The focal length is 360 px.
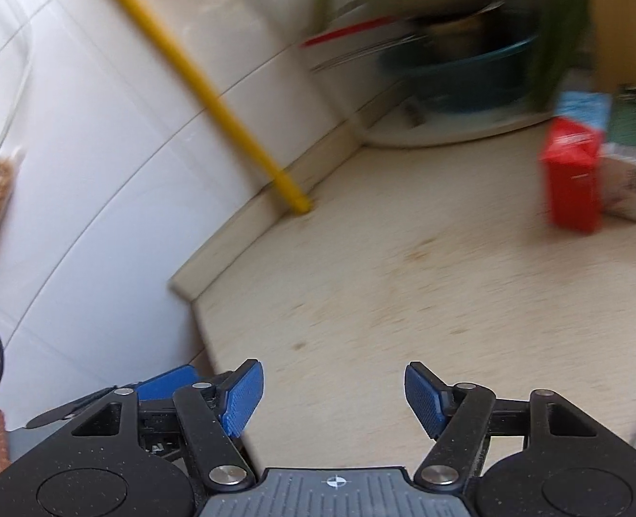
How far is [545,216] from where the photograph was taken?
0.25 meters

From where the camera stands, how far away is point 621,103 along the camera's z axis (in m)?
0.20

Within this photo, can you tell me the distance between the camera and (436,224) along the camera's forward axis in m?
0.31

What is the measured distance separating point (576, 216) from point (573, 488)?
237 mm

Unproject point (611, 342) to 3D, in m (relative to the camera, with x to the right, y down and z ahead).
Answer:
(0.182, 0.048, 0.163)

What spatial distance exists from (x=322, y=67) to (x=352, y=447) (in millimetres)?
391

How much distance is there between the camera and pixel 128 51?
0.31 metres

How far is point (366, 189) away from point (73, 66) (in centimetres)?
37.1

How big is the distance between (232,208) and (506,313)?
0.34 metres

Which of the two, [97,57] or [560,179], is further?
[97,57]

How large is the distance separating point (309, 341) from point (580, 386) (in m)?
0.22

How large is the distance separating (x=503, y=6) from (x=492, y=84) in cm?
10.7

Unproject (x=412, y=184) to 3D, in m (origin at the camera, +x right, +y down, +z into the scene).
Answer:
(0.099, -0.079, 0.366)

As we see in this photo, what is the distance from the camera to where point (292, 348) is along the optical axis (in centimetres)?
31.1

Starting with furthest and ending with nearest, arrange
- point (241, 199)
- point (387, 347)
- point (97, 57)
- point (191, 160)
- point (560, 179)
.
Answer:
point (241, 199) → point (191, 160) → point (97, 57) → point (387, 347) → point (560, 179)

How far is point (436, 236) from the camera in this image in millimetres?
302

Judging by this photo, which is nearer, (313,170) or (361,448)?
(361,448)

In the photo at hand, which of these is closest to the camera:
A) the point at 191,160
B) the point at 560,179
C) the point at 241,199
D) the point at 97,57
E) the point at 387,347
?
the point at 560,179

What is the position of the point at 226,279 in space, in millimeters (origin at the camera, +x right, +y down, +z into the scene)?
(-116, 26, 444)

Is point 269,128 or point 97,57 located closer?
point 97,57

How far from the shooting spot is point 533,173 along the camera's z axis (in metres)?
0.28

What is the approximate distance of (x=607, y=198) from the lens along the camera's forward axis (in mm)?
205

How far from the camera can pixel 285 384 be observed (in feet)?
0.94
